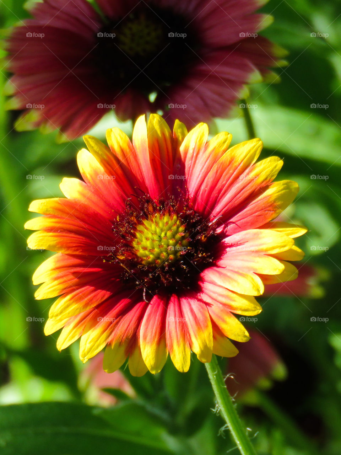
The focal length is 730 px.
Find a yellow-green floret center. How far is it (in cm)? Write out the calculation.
Position in the image: (160, 239)
Opposite edges: (136, 254), (184, 224)
Span in the image = √((184 − 136)² + (254 − 224)²) = 57 px
Physical span ≈ 1.4 cm
Distance = focal length × physical span / span in the image = 730 × 1.4 / 57 = 17.9 cm
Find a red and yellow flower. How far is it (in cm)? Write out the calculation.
Position in the image: (162, 244)
Opposite edges: (45, 326), (280, 165)
Span in the image = √((280 − 45)² + (326 − 165)²) = 285 px
Physical span ≈ 6.6 cm
Distance = focal length × physical span / span in the image = 730 × 6.6 / 285 = 16.9 cm
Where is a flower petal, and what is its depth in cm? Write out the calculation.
Position in the image: (177, 335)
Opposite edges: (172, 295), (182, 371)
Span in the image = √((182 − 172)² + (371 − 295)²) = 77 px
Physical span ≈ 1.6 cm
Distance = focal length × physical span / span in the image = 730 × 1.6 / 77 = 15.2 cm
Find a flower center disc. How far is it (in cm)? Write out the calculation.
Position in the image: (146, 49)
Opposite edges: (93, 62), (200, 37)
Span in the image = √((200 − 93)² + (62 − 37)²) = 110 px
Physical span ≈ 3.1 cm
Distance = focal length × physical span / span in the image = 730 × 3.1 / 110 = 20.6 cm
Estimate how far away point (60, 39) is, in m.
0.201
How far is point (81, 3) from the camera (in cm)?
20.4
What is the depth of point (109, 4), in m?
0.213
